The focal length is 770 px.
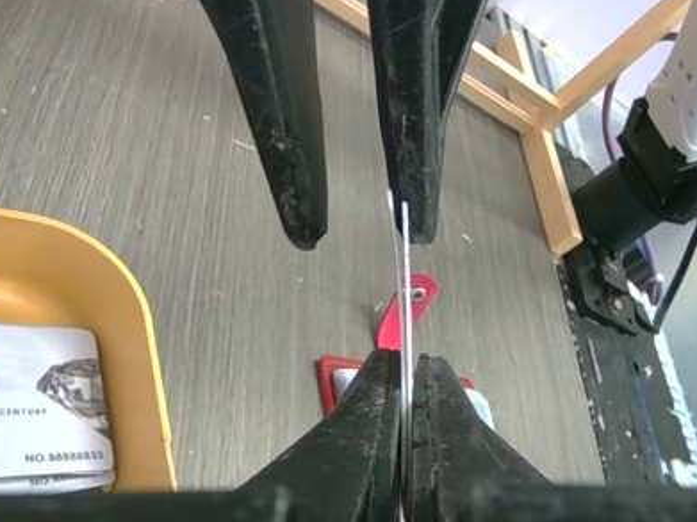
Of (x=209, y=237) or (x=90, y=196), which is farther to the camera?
(x=209, y=237)

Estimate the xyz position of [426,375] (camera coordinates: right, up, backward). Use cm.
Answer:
(1.3, -1.8, -12.2)

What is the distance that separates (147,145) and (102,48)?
0.201 feet

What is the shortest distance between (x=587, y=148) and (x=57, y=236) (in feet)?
1.926

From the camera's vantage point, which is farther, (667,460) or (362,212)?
(667,460)

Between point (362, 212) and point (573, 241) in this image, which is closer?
point (362, 212)

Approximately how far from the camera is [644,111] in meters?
0.548

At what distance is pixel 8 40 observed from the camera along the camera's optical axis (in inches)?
14.47

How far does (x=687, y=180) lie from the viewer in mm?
537

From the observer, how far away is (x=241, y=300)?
364 millimetres

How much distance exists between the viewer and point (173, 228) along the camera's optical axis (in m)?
0.364

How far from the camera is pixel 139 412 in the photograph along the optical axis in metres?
0.263

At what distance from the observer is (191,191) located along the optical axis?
0.384 m

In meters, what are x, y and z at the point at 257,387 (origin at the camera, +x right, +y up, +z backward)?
(-0.039, -0.055, -0.341)

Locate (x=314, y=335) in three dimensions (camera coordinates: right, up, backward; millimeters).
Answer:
(-16, -37, -381)

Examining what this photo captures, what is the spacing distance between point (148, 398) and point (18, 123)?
15.3cm

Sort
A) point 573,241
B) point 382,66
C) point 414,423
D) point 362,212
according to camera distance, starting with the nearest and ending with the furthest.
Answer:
point 414,423 < point 382,66 < point 362,212 < point 573,241

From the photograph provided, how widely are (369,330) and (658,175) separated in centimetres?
27.5

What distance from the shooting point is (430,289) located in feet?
1.325

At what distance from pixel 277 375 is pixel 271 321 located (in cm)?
2.9

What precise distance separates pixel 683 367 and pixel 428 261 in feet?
0.909

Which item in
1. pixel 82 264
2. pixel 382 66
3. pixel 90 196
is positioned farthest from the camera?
pixel 90 196

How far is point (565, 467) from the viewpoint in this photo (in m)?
0.446
